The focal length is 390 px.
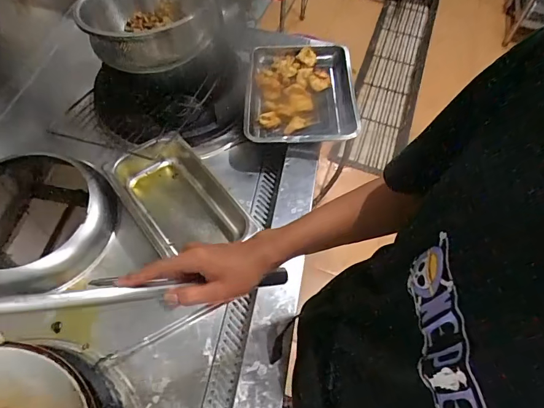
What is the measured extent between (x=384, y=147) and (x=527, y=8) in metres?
1.14

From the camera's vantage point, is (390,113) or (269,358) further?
(390,113)

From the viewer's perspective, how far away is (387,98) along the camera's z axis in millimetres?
2206

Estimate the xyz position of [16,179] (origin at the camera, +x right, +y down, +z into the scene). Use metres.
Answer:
(-0.663, -0.063, 1.024)

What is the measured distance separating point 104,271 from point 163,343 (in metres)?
0.18

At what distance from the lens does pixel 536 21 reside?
2179 millimetres

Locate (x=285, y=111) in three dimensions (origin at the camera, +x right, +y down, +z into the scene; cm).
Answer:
(3.2, -21.6, 92.1)

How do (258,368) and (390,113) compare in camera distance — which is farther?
(390,113)

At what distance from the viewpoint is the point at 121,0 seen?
3.083 feet

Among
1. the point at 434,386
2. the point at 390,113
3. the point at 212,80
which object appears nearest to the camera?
the point at 434,386

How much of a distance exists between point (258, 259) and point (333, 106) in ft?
1.94

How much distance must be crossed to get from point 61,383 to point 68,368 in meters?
0.04

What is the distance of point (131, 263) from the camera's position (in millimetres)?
752

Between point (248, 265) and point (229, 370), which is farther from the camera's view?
point (229, 370)

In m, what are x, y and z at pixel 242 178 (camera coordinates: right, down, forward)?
(-0.066, -0.057, 0.888)

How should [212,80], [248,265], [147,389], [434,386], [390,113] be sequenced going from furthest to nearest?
[390,113] → [212,80] → [147,389] → [248,265] → [434,386]

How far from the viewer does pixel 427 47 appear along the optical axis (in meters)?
2.51

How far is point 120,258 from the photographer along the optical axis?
0.75m

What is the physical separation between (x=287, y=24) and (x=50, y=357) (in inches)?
93.91

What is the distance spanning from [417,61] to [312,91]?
175.1 cm

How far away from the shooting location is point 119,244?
2.497 ft

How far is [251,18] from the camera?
1.85 metres

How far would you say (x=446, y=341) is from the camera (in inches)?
9.84
